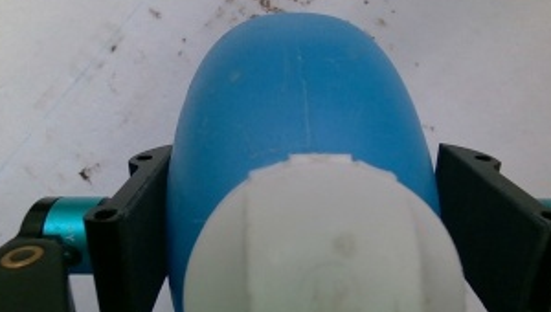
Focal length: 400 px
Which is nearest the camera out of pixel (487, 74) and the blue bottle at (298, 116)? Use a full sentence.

Of pixel (487, 74) and the blue bottle at (298, 116), the shallower in depth is the blue bottle at (298, 116).

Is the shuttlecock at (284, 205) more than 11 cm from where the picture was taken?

This photo doesn't show any shuttlecock.

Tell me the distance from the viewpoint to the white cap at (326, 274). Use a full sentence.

The white cap at (326, 274) sits 5.4 cm from the camera.

